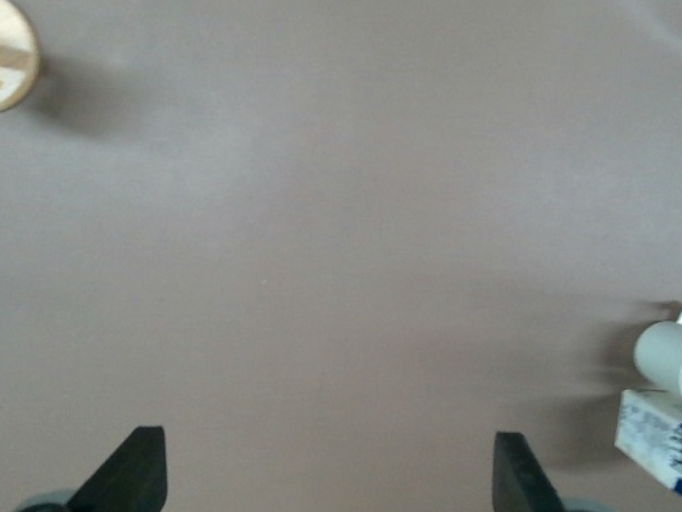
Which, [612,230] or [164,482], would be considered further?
[612,230]

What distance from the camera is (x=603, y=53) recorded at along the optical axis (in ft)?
2.017

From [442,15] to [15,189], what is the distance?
0.507m

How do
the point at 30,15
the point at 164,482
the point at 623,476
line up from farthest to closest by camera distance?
1. the point at 623,476
2. the point at 30,15
3. the point at 164,482

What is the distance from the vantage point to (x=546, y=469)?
0.657m

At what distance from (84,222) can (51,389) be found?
7.61 inches

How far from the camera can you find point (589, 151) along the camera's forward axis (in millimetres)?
625

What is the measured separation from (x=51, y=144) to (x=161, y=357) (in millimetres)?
263

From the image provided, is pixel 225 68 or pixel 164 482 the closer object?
pixel 164 482

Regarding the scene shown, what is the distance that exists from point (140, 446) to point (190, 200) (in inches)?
20.12

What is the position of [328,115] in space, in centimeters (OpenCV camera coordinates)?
(-1.3, -15.5, 61.7)

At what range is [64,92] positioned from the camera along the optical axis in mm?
612

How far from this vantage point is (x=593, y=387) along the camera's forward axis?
2.130 ft

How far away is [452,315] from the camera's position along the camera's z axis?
0.639 meters

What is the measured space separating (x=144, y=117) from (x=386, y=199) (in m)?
0.279

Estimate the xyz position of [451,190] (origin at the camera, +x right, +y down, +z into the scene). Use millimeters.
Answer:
(125, -74, 627)

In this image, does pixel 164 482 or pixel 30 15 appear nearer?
pixel 164 482

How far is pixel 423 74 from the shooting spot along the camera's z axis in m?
0.615

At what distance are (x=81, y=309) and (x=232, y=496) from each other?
275 mm

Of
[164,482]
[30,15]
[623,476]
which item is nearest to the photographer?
[164,482]

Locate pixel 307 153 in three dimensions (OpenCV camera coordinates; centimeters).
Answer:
(-3.7, -11.4, 62.1)

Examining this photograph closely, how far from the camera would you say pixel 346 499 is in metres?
0.657

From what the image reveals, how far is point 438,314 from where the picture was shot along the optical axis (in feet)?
2.097
